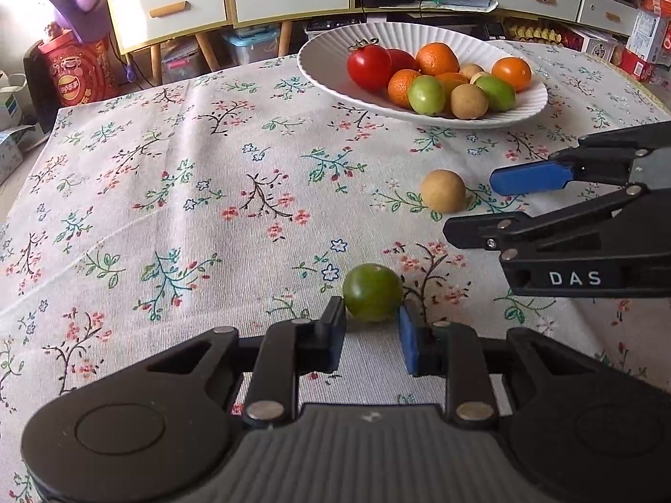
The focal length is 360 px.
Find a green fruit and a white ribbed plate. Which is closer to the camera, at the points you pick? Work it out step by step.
Green fruit: pixel (372, 289), depth ≈ 14.8 cm
White ribbed plate: pixel (322, 59), depth ≈ 27.9 cm
Depths: 14.8 < 27.9
Answer: green fruit
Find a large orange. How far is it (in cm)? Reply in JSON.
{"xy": [435, 59], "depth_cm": 27.9}
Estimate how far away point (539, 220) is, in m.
0.138
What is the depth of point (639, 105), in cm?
34.4
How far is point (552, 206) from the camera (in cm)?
21.5
